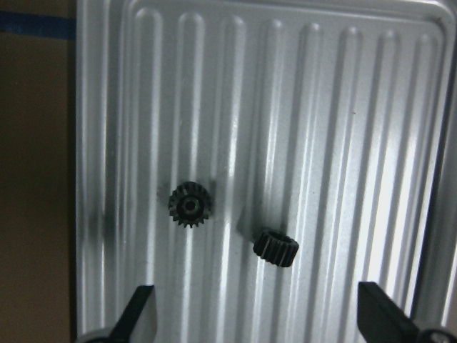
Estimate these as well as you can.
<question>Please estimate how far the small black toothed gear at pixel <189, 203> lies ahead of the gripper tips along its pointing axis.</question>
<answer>1.2 centimetres</answer>
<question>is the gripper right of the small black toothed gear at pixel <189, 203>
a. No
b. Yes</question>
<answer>b</answer>
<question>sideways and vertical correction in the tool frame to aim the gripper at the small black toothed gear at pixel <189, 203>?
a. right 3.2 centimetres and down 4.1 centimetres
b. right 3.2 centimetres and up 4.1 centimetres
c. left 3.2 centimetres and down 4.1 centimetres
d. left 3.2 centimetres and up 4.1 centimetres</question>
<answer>d</answer>
